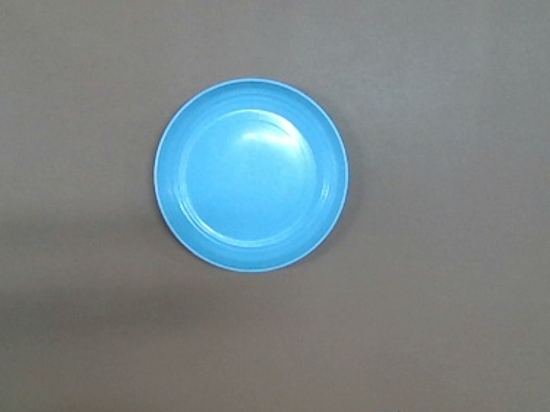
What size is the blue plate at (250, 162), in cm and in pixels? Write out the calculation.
Physical size: about 19.6 cm
Edges: (154, 175), (347, 175)
Apparent size = 347 - 154 = 193 px
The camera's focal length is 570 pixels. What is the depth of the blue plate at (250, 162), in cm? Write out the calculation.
Distance = focal length * physical size / apparent size = 570 * 19.6 / 193 = 57.9 cm
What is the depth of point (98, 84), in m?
0.588
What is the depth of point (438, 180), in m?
0.595
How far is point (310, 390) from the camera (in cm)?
62.6
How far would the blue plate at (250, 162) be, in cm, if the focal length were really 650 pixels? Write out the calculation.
Distance = focal length * physical size / apparent size = 650 * 19.6 / 193 = 66.0 cm
